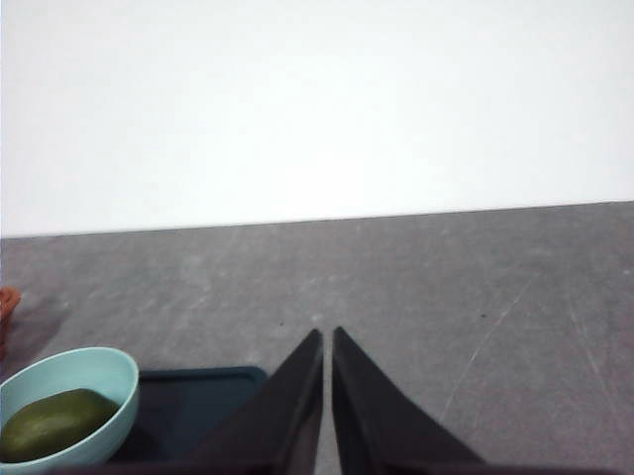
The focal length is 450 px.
Work out how far the teal bowl @ (117, 381) is from the camera's viewpoint. Measure in m. Leave out the unit. 0.382
What distance is the avocado @ (51, 424) from the camera at? Measure in m. Leave out the unit. 0.330
Is the surface at (571, 144) more than 0.43 meters from where the picture was taken? yes
